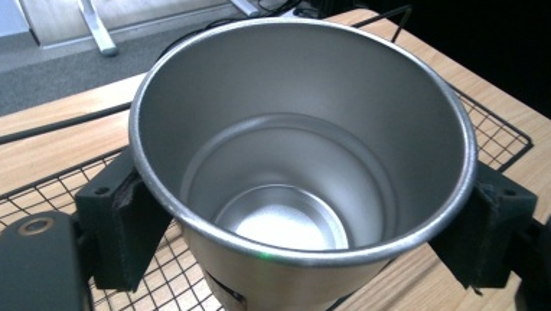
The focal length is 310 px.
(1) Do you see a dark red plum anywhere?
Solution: Nope
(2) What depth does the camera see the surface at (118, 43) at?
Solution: 149.1cm
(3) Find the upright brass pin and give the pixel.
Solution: No upright brass pin in view
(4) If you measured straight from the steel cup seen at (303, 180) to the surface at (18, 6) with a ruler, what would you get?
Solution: 179.1cm
